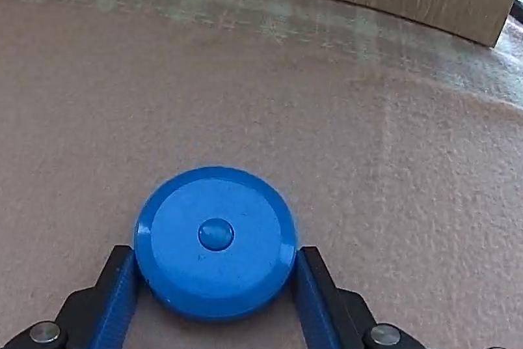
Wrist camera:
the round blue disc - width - 1.8 inches.
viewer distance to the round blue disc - 4.4 inches.
